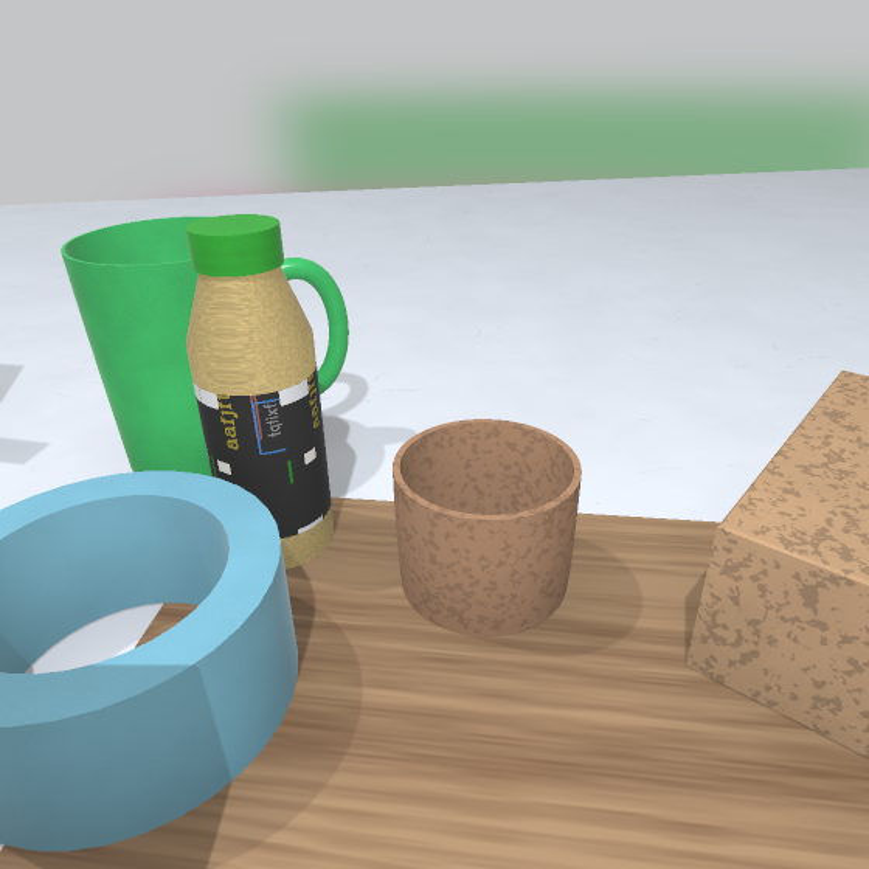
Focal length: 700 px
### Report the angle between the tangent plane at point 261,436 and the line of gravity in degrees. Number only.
0

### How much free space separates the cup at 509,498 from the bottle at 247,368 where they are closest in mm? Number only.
32

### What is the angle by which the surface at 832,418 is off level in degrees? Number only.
0

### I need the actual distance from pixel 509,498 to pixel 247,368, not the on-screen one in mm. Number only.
117

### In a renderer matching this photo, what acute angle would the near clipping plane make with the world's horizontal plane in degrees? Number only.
60

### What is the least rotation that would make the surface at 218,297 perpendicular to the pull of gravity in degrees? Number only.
70

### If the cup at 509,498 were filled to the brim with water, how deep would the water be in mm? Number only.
43

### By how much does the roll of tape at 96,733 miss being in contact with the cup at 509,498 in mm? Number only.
41

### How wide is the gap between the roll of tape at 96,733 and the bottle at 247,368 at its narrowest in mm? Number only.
9

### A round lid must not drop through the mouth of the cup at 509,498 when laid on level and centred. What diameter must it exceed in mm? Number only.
60

